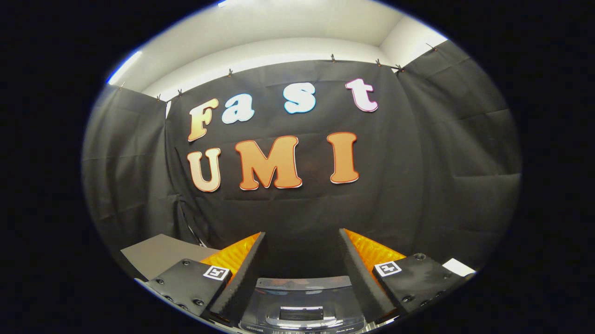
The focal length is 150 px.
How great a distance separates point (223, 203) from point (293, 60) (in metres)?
1.32

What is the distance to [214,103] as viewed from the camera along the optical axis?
0.90m

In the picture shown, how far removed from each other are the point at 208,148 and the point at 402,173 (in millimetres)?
1273

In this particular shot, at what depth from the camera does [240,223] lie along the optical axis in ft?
3.00

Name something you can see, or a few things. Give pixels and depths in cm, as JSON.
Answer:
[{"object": "black cloth wall", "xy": [302, 208], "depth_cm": 83.9}]

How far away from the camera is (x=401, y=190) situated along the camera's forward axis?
0.77 metres

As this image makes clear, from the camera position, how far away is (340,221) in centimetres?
82.0

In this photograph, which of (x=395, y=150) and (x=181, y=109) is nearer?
(x=395, y=150)

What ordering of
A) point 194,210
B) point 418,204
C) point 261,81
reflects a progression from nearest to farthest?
point 418,204, point 261,81, point 194,210

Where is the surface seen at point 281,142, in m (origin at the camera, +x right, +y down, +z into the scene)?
(-0.111, -0.203, 0.839)

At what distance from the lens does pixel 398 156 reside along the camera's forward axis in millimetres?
769

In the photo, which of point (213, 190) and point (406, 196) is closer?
point (406, 196)

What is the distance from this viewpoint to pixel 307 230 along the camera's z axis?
844 mm

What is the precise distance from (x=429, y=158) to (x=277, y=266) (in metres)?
1.34

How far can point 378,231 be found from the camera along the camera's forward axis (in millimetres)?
807

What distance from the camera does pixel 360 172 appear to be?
31.40 inches

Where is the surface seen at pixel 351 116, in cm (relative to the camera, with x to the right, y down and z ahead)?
(29.5, -38.4, 79.7)

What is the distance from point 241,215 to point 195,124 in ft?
2.87
